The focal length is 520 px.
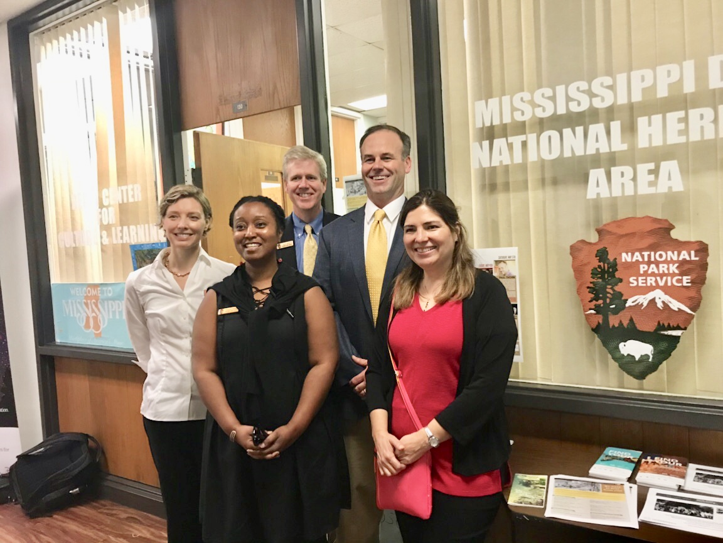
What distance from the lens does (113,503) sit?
2967 millimetres

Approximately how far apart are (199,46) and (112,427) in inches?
87.0

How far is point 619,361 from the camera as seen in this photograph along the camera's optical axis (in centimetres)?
172

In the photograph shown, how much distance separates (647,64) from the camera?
1652 mm

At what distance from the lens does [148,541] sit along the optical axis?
2.51 metres

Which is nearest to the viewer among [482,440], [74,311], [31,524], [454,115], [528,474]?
[482,440]

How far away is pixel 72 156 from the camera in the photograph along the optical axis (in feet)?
10.5

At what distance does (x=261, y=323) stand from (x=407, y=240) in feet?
1.65

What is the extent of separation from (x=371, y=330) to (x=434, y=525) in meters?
0.57

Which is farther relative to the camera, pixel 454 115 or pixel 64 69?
pixel 64 69

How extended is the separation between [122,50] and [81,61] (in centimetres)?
38

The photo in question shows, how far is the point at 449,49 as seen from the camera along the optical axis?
1993 mm

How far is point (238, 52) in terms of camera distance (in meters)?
2.59

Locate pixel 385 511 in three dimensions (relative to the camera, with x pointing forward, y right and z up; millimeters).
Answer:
(2307, 108, -1071)

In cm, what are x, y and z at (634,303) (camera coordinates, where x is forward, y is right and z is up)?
(168, 89, -10)

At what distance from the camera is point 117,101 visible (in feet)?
9.80

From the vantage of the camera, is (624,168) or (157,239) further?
(157,239)

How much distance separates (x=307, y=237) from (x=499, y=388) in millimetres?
933

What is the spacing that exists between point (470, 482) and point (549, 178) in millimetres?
1078

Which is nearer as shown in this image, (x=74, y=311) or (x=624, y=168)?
(x=624, y=168)

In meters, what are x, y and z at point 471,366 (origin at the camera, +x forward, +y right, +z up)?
(1.29, 0.27, -0.24)

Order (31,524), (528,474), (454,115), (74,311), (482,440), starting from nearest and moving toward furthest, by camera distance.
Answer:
(482,440)
(528,474)
(454,115)
(31,524)
(74,311)

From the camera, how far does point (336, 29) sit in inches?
146
